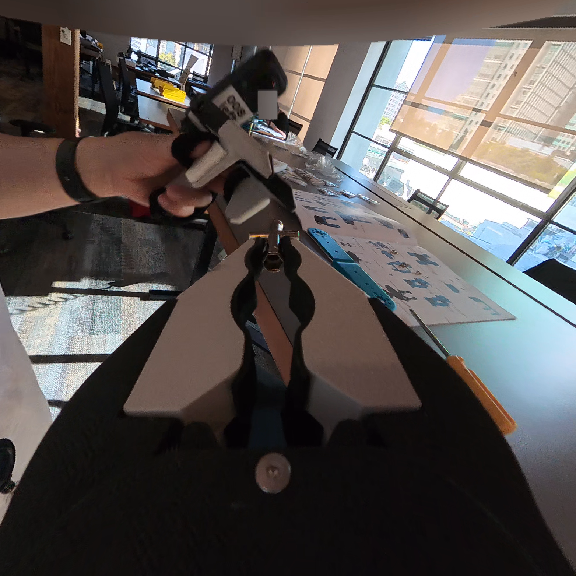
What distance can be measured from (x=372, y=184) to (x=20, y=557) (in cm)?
116.2

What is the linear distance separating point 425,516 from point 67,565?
0.169ft

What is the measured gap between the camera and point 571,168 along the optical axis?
291.3 cm

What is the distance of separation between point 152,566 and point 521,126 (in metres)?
4.471

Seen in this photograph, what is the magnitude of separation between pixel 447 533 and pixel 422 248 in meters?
0.621

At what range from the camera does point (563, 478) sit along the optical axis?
0.237 meters

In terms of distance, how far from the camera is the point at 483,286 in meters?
0.549

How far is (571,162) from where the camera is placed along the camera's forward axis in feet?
9.546

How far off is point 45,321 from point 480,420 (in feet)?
6.150

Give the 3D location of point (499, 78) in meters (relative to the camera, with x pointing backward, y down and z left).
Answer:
(-3.342, -2.455, -2.440)

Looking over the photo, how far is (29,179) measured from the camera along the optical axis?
27.0 cm

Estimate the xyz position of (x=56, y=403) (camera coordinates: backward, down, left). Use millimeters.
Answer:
(-1193, 451, 929)

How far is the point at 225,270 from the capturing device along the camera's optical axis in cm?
10.7

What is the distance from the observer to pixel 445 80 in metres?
3.851

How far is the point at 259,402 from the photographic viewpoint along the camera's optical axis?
267 millimetres

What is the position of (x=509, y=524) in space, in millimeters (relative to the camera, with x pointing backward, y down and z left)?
(-52, 37, -35)

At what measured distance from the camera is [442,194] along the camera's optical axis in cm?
401.8

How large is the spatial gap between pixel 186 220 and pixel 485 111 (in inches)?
178.32
